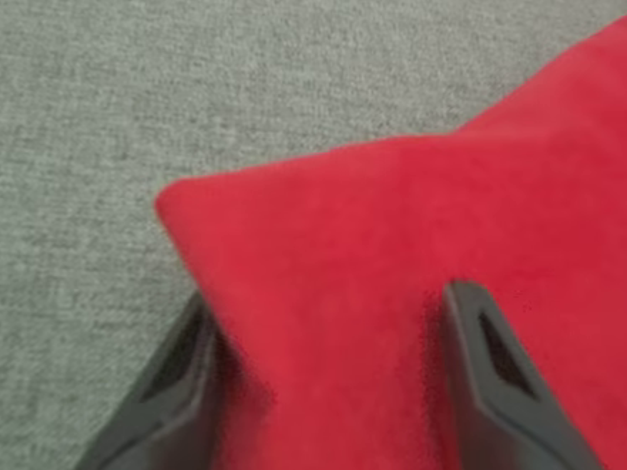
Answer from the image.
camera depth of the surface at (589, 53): 15.5 centimetres
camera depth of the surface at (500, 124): 13.6 centimetres
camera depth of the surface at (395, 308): 10.5 centimetres
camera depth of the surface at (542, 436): 7.7 centimetres
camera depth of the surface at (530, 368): 8.7 centimetres
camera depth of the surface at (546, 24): 19.7 centimetres
